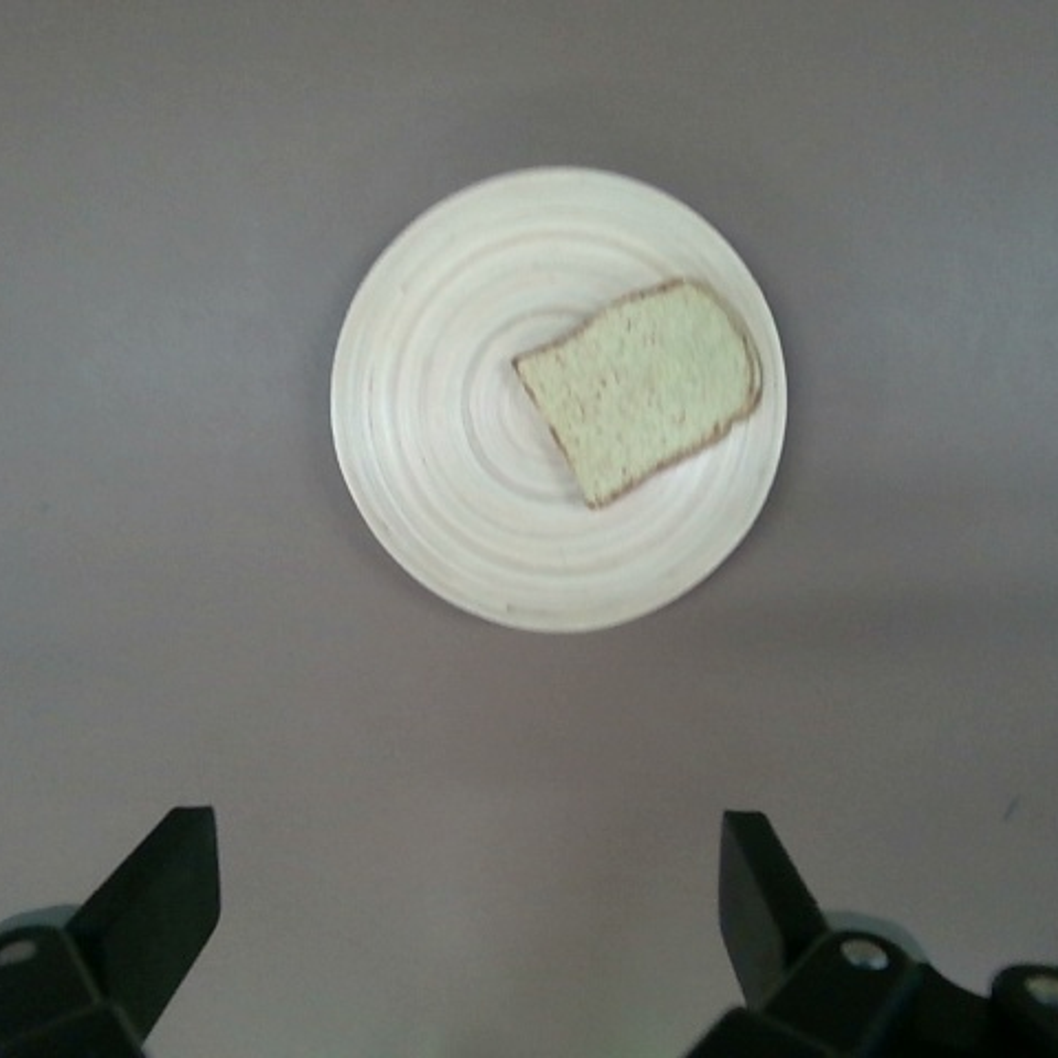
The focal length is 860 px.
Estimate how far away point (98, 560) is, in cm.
63.8
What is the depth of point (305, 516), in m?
0.629
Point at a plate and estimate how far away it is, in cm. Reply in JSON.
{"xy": [459, 479], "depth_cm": 60.3}
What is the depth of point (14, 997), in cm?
9.6
